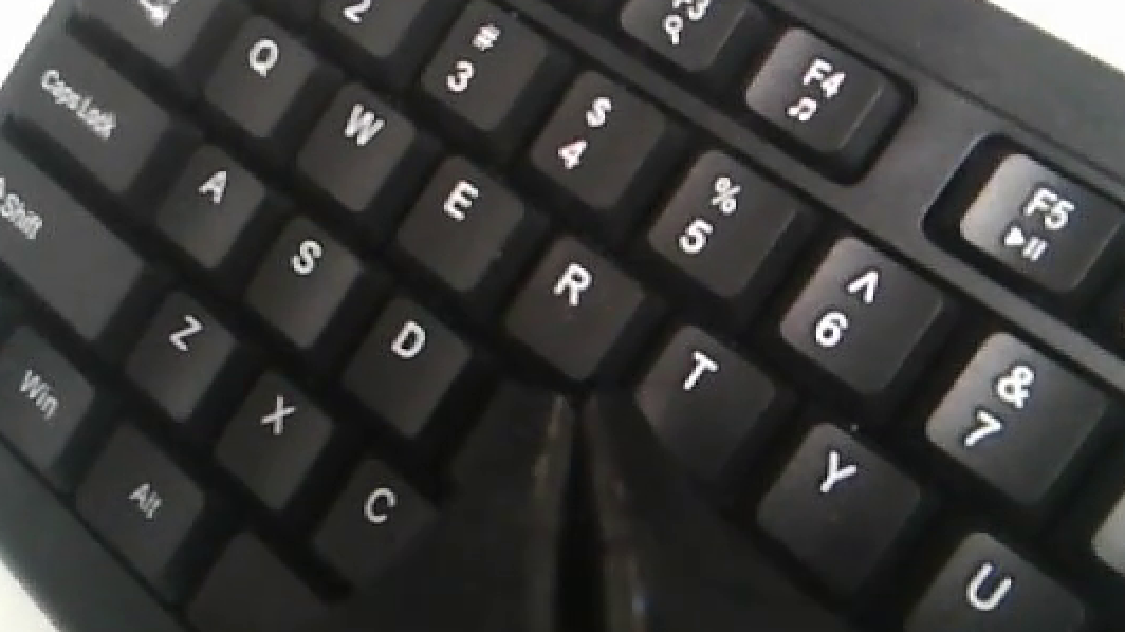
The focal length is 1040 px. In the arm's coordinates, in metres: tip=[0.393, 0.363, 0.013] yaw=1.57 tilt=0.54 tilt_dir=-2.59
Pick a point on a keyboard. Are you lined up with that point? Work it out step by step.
Keyboard: pixel (407, 104)
Spot straight below the gripper: (591, 512)
Error right in the picture ≈ -0.028 m
Error up in the picture ≈ 0.052 m
Picture right, in the arm's axes = (cos(yaw), sin(yaw)) = (cos(1.57), sin(1.57)) = (0.001, 1.000)
Picture up, in the arm's axes = (-sin(yaw), cos(yaw)) = (-1.000, 0.001)
Move = error right × picture right + error up × picture up = -0.028 × (0.001, 1.000) + 0.052 × (-1.000, 0.001) = (-0.052, -0.028) m
New position = tip + move = (0.393, 0.363) + (-0.052, -0.028) = (0.341, 0.335) m
Distance to move = √((-0.052)² + (-0.028)²) = 0.059 m
Lined up (within 0.02 m)? 0.059 ≥ 0.02, so no
